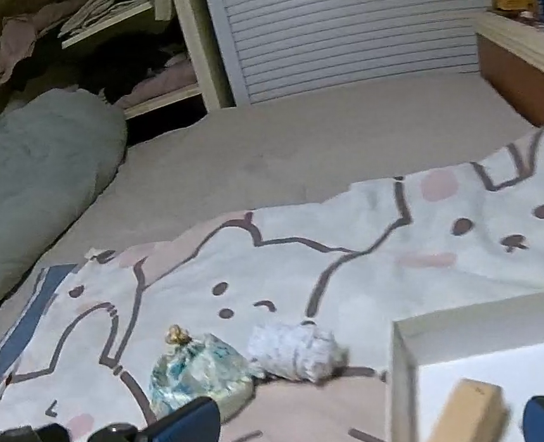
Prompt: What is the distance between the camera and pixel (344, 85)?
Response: Approximately 112.7 cm.

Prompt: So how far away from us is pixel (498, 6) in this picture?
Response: I'd estimate 79.6 cm.

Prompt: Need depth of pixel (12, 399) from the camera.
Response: Roughly 45.9 cm.

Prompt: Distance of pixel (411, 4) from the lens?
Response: Approximately 100.8 cm.

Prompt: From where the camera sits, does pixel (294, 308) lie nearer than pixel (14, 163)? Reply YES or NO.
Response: YES.

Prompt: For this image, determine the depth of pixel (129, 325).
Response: Close to 52.1 cm.

